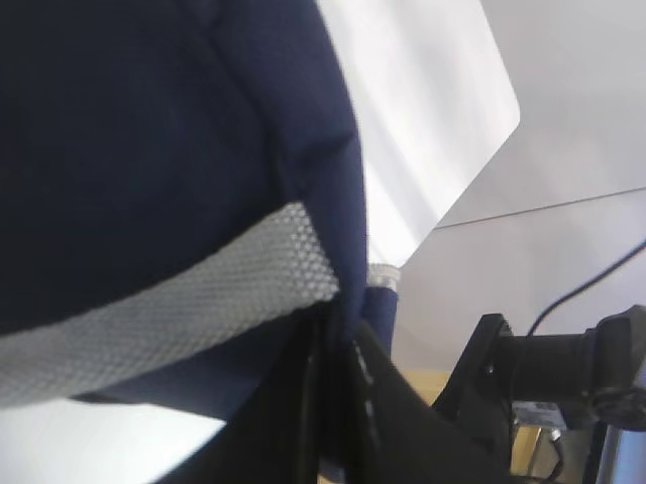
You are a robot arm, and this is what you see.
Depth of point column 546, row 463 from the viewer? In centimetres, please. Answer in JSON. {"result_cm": 58.1}
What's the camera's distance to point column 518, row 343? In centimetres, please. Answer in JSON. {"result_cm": 55.4}
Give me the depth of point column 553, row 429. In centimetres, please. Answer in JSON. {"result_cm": 54.2}
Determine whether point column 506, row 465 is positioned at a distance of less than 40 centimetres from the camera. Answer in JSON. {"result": false}
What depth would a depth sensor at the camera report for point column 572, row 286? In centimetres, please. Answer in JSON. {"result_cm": 104.1}
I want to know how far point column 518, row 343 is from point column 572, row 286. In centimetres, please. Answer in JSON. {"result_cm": 57.3}
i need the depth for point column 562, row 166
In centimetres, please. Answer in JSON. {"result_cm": 90.0}
